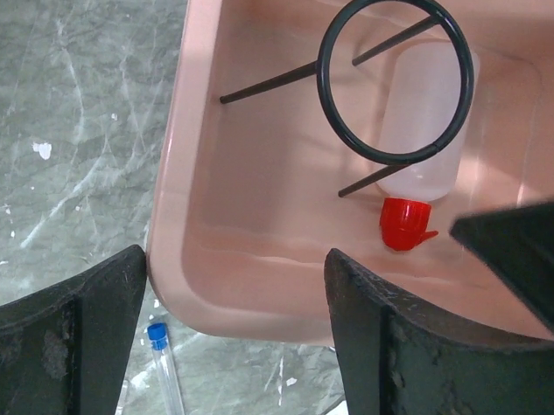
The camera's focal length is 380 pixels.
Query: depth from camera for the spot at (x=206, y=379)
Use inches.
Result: Roughly 11.4 inches from the viewpoint.
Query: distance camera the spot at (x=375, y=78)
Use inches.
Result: 12.4 inches from the camera.
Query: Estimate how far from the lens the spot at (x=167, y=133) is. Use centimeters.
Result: Looks like 13.4 centimeters.
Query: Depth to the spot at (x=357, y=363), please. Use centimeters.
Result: 10.5 centimeters from the camera.
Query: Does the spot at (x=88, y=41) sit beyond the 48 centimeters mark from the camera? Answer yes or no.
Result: No
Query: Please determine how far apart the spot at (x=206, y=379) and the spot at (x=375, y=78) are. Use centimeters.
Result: My estimate is 27.6 centimeters.
